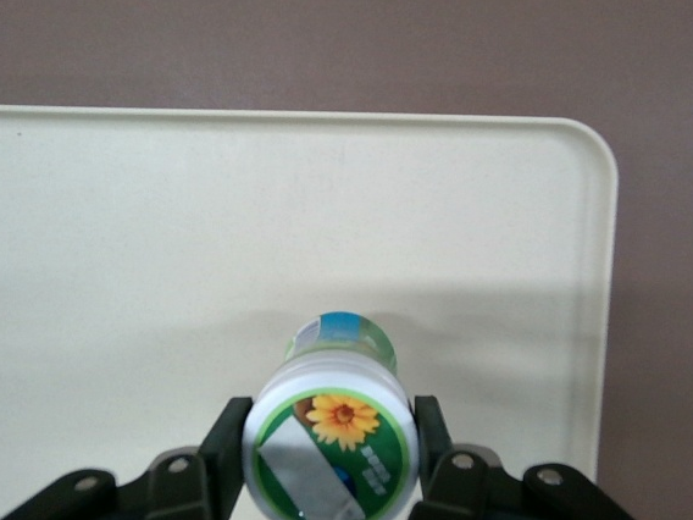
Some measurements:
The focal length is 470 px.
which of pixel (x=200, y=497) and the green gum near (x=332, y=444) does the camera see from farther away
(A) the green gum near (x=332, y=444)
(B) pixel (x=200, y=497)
A
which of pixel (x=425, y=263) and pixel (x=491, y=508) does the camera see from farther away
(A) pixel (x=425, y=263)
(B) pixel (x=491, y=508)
A
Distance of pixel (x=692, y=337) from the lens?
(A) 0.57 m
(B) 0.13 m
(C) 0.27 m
C
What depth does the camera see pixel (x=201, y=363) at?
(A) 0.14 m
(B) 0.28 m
B
